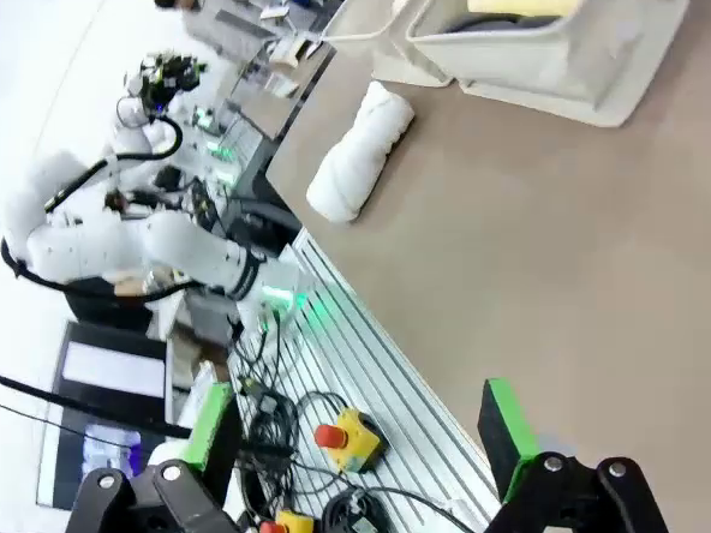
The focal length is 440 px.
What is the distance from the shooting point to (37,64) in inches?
142.84

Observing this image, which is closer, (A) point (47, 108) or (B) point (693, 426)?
(B) point (693, 426)

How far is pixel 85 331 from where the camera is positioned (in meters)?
1.124

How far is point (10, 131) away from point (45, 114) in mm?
491

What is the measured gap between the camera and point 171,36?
14.183 feet

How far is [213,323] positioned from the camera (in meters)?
2.351

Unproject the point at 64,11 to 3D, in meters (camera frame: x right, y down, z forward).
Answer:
(-3.349, -2.950, 3.560)

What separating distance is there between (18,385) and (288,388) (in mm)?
575

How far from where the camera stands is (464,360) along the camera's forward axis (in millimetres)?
412

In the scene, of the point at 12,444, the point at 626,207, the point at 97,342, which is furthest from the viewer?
the point at 12,444

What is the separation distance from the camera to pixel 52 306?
3420mm

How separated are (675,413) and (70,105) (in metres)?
5.534

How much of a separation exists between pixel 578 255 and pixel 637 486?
1.027 feet

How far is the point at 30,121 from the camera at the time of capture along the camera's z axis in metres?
3.832

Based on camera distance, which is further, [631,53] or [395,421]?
[395,421]

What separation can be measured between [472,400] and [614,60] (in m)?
0.351

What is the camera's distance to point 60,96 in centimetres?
392.7

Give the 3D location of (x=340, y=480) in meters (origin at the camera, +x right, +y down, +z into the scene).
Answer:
(-0.028, 0.367, 0.687)

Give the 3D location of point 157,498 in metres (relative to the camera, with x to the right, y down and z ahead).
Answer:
(-0.046, 0.052, 0.082)

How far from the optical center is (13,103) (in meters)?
3.635

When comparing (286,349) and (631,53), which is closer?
(631,53)

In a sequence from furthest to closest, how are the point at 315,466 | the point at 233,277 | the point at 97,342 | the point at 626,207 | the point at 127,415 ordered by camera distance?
the point at 97,342
the point at 233,277
the point at 315,466
the point at 127,415
the point at 626,207

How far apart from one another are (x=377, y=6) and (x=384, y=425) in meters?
0.752
